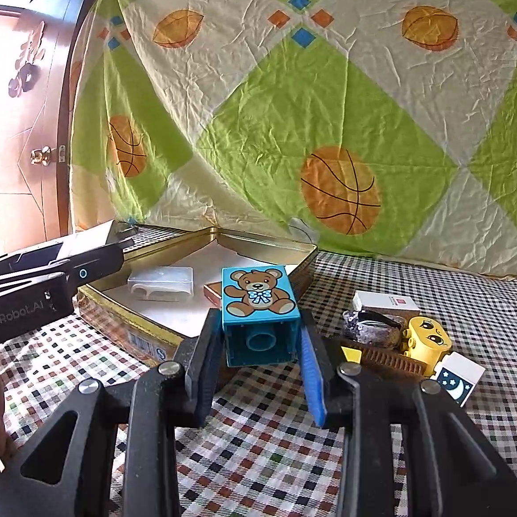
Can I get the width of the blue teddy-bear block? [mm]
31 millimeters
